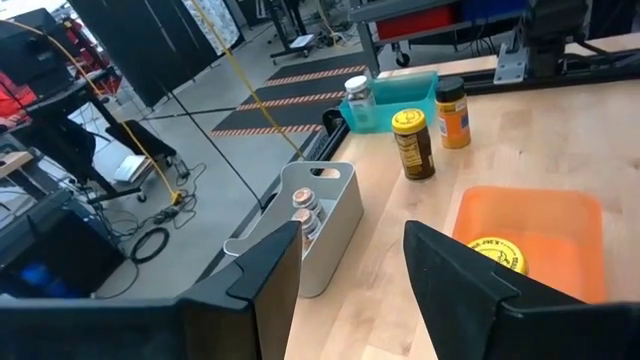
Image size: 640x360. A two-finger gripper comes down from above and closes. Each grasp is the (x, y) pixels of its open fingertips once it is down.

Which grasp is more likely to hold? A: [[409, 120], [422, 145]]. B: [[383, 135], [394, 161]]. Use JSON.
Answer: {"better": "A", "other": "slips"}

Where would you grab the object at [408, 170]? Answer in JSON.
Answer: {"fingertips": [[388, 139], [434, 128]]}

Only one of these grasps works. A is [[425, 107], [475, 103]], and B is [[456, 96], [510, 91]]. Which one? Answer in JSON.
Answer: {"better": "A", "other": "finger_hits_object"}

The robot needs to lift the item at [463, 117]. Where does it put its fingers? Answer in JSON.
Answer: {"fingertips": [[429, 106], [473, 97]]}

